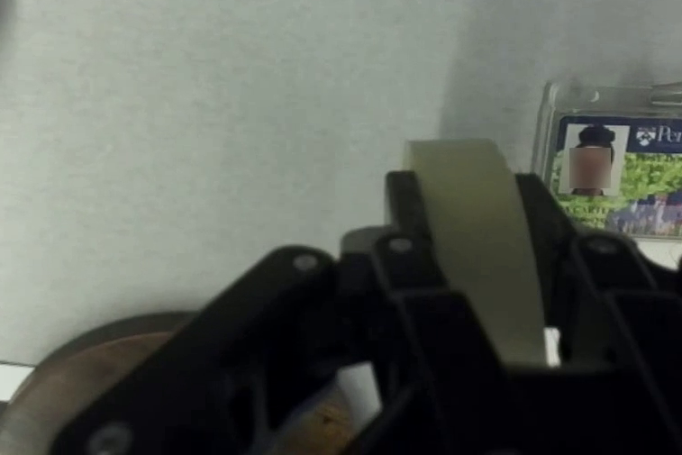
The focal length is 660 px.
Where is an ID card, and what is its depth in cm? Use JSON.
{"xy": [657, 177], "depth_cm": 27.7}
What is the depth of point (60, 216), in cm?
27.0
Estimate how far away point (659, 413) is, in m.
0.080
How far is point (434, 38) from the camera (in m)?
0.261
